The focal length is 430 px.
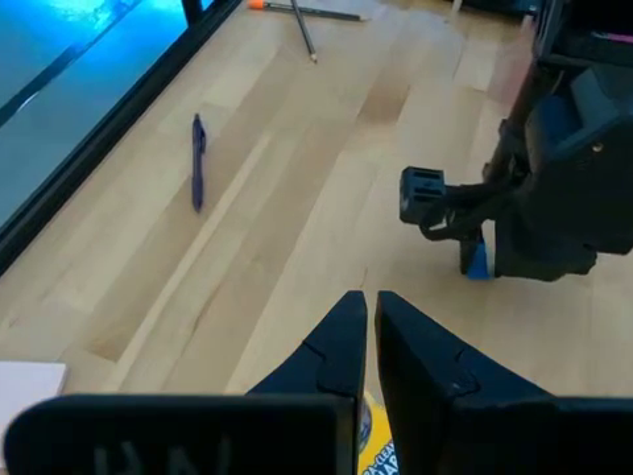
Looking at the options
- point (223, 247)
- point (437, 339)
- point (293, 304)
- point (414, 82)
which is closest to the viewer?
point (437, 339)

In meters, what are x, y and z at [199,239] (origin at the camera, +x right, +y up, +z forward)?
(-0.114, -0.002, 0.422)

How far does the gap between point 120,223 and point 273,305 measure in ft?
0.59

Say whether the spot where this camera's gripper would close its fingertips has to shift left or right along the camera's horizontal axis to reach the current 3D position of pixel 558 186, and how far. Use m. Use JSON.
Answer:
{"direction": "right", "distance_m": 0.112}

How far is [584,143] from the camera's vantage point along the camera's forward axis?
20.0 cm

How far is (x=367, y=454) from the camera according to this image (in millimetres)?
295

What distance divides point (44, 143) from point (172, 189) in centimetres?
152.7

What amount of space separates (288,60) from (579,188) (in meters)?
0.45

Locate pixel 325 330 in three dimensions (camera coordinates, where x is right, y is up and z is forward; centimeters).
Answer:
(0.2, -1.8, 8.2)

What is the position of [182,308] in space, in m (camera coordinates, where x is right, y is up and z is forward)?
(-0.119, -0.063, 0.384)

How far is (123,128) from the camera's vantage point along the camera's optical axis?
1.615 ft

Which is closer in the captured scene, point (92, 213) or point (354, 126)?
point (92, 213)

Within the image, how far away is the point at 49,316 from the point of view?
0.38 metres

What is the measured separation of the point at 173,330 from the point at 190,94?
1.002ft

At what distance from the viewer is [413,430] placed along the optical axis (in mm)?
72

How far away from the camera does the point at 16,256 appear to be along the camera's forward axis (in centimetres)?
40.8

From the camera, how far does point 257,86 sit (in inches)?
21.41

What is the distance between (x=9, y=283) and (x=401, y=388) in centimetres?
43.3

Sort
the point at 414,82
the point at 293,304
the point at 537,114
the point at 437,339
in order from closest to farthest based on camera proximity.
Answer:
1. the point at 437,339
2. the point at 537,114
3. the point at 293,304
4. the point at 414,82

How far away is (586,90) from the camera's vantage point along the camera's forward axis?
0.705 feet

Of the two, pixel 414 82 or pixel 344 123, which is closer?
pixel 344 123

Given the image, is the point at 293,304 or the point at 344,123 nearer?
the point at 293,304

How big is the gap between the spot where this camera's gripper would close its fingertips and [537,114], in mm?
190

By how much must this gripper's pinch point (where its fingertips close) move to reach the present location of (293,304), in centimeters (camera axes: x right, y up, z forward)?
(-3.4, -4.0, 27.8)

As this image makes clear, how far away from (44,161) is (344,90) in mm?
1491

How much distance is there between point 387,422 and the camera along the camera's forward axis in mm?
308

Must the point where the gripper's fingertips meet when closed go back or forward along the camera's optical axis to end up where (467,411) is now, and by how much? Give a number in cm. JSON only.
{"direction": "back", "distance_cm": 5.6}
